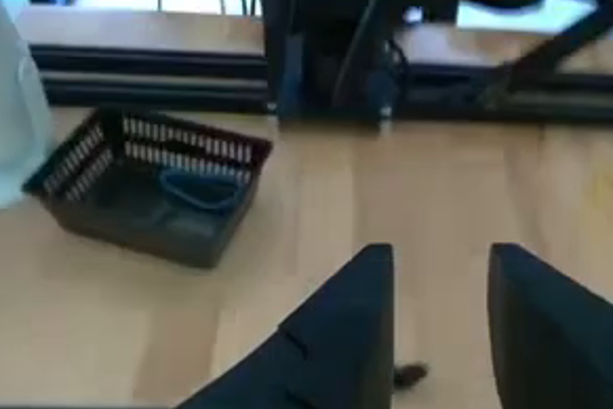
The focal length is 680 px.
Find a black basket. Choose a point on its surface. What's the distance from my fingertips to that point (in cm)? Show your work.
Where the fingertips would meet: at (438, 275), depth: about 11.0 cm
Black basket: at (108, 180), depth: about 57.2 cm
Ahead = object depth - fingertip depth = 57.2 - 11.0 = 46.2 cm
Right of the fingertips: about -23.4 cm
Down from the fingertips: about 0.1 cm
Total distance = sqrt(ahead^2 + right^2 + down^2) = sqrt(46.2^2 + (-23.4)^2 + 0.1^2) = 51.8 cm
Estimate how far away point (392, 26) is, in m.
0.321
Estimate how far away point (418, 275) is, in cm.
52.7
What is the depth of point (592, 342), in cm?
7.2
